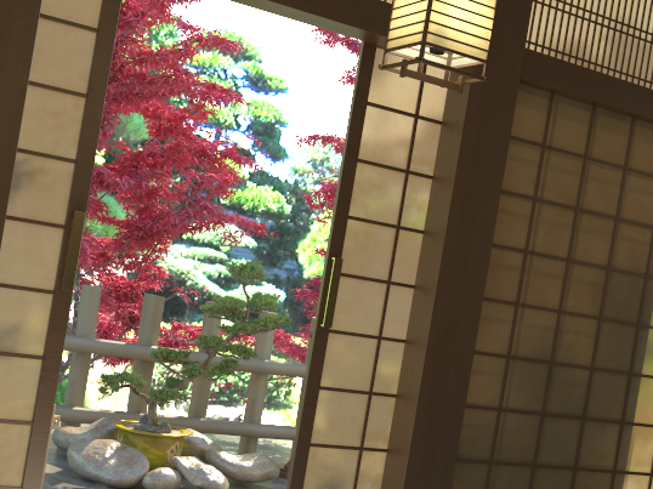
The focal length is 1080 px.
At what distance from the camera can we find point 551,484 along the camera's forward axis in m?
5.10

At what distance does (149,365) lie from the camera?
23.0ft

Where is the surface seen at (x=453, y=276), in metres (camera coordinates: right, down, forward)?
(0.56, 0.14, 4.69)

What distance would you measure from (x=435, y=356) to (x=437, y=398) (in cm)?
19

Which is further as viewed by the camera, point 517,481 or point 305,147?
point 305,147

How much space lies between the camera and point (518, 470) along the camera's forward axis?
16.4 feet

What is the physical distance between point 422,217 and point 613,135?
1.09m

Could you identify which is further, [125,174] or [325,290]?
[125,174]

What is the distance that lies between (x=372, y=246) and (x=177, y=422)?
2768 mm

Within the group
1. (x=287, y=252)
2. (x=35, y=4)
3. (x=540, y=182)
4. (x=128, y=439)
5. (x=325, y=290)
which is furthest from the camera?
(x=287, y=252)

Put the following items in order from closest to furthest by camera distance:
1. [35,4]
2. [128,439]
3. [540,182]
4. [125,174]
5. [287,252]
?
[35,4] < [540,182] < [128,439] < [125,174] < [287,252]

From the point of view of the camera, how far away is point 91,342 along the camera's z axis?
22.1 ft

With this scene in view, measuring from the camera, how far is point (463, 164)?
15.4 ft

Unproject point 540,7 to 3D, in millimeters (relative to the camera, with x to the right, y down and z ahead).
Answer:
(987, -1090, 4942)

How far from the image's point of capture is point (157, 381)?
10758mm

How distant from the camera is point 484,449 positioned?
4.92 meters

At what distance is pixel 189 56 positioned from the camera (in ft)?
22.2

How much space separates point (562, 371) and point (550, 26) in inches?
64.3

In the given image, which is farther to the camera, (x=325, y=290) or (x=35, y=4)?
(x=325, y=290)

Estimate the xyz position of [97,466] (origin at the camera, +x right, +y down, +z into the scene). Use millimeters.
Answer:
(-1234, 1207, 5930)

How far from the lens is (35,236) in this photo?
163 inches

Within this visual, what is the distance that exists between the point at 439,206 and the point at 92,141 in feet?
4.91

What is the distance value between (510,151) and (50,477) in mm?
3046
